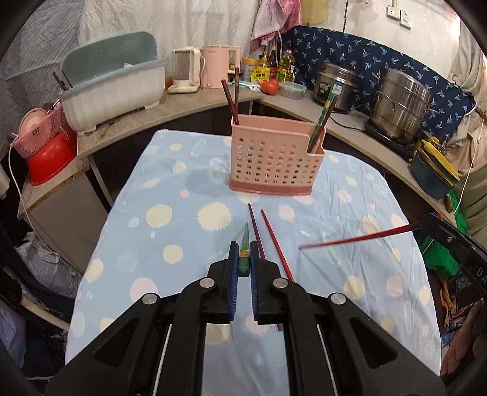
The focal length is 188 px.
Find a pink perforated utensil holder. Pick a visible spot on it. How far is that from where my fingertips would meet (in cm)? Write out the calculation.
Where the fingertips would meet: at (243, 246), depth ≈ 13.1 cm
Pink perforated utensil holder: at (275, 158), depth ≈ 33.7 cm
Forward = object depth - fingertip depth = 33.7 - 13.1 = 20.6 cm
Right of the fingertips ≈ 5.9 cm
Down from the fingertips ≈ -10.7 cm
Distance = √(forward² + right² + down²) = √(20.6² + 5.9² + (-10.7)²) = 24.0 cm
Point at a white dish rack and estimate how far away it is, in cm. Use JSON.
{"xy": [112, 85], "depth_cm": 39.5}
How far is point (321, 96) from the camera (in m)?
0.85
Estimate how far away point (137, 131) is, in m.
0.47
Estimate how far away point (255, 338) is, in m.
0.20
